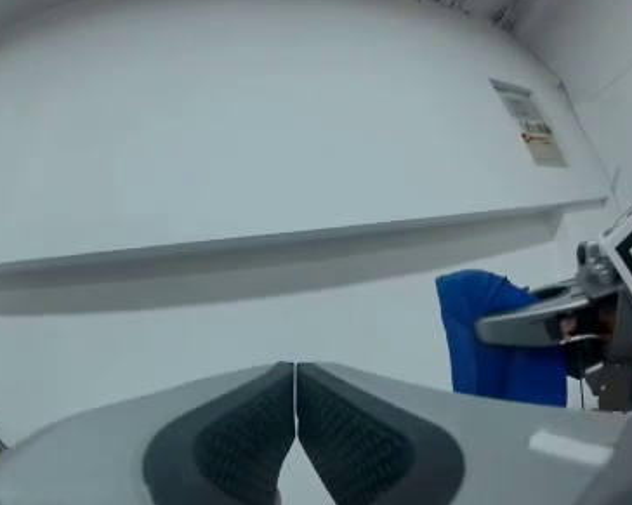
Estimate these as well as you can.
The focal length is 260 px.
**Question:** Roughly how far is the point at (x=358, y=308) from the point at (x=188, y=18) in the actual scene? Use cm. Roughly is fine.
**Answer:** 137 centimeters

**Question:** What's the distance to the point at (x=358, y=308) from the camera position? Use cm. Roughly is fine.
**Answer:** 83 centimeters

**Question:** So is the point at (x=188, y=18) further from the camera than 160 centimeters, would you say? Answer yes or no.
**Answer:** no

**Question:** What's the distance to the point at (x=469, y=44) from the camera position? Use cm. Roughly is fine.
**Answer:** 121 centimeters

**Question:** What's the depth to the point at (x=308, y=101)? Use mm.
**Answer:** 797 millimeters

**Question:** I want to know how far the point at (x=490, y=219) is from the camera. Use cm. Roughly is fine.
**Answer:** 101 centimeters

